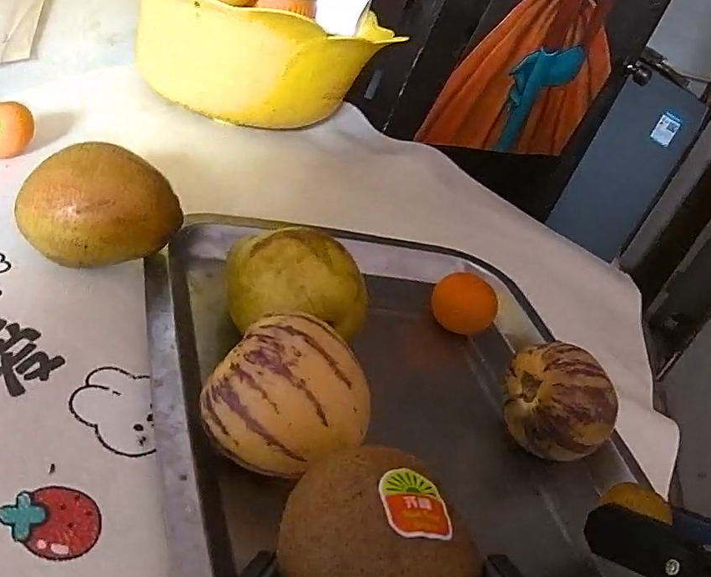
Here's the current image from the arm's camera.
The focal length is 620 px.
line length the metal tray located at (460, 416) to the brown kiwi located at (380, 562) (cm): 14.6
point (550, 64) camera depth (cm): 102.9
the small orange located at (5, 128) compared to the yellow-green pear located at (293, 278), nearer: yellow-green pear
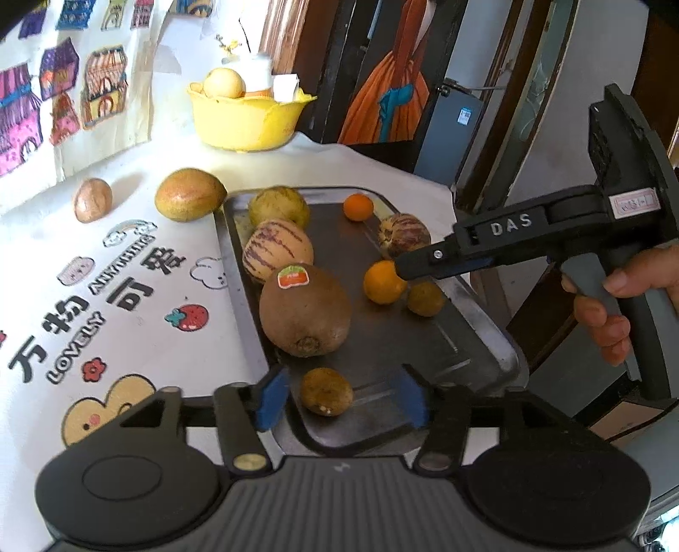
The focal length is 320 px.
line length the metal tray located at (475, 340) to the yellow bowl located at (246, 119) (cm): 40.4
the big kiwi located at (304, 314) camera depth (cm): 17.3
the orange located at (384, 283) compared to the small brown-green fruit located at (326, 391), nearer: small brown-green fruit
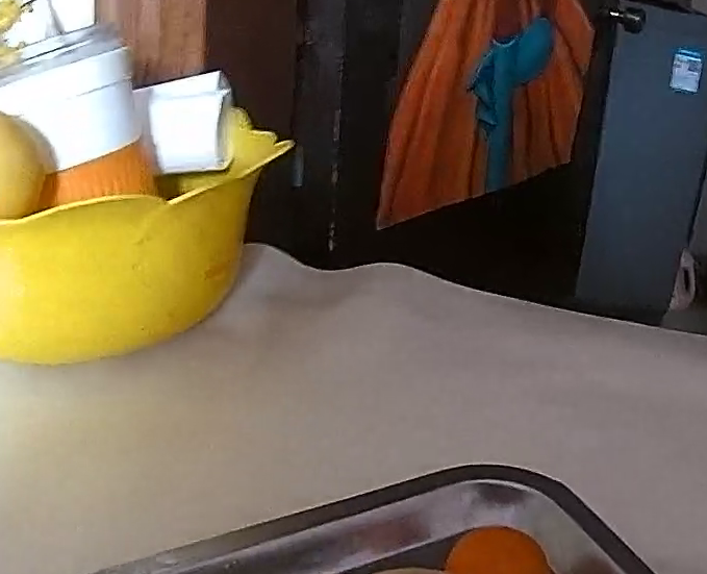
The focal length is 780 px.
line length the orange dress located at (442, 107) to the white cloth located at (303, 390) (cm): 59.0
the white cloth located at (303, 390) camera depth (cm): 36.5
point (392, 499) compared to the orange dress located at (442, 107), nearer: point (392, 499)
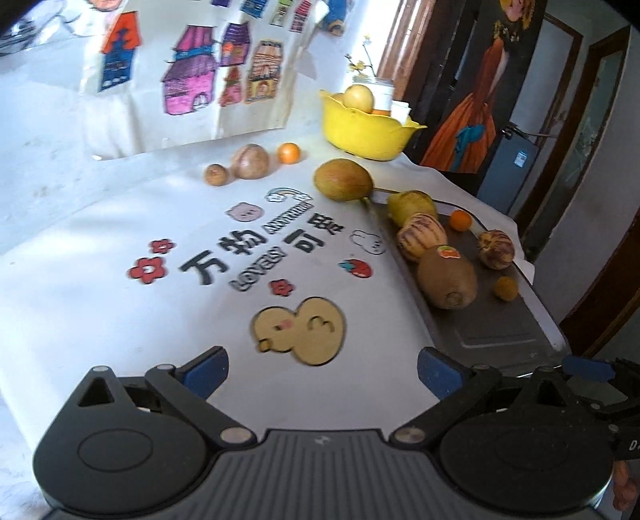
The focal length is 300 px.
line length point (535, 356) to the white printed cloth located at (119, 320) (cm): 35.8
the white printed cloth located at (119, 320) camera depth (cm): 16.0
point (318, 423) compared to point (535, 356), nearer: point (318, 423)
